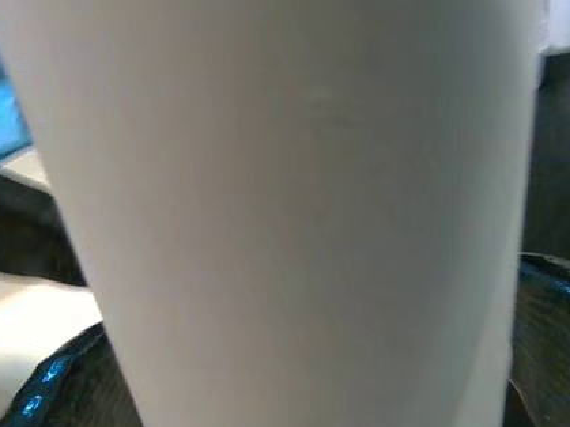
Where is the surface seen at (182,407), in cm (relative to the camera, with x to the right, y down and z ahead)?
(-1.1, 2.1, 5.8)

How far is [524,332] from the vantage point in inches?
3.14

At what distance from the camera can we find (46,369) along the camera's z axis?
6.9 cm

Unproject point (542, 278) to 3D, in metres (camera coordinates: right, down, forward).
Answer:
(0.036, 0.009, 0.078)

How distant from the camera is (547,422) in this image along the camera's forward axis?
0.076 metres

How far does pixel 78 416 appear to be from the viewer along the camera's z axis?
65 millimetres

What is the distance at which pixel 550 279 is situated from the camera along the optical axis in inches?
3.03

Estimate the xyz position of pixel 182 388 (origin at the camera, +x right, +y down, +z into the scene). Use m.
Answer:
(-0.011, 0.018, 0.057)

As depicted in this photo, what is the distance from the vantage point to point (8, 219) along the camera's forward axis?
124 millimetres

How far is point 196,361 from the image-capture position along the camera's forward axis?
5.5 cm

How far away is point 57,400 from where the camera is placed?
65mm

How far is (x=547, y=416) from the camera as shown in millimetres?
76
